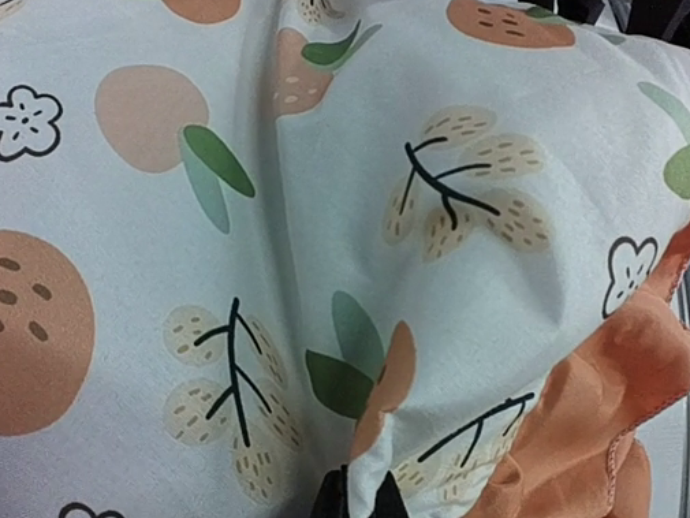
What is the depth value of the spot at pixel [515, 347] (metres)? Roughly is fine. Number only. 0.08
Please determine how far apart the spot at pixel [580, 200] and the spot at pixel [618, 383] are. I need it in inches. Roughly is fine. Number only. 3
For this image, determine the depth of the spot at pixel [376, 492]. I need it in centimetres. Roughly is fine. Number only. 8
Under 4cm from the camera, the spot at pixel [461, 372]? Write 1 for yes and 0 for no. 0
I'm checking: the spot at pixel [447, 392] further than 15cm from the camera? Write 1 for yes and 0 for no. 0
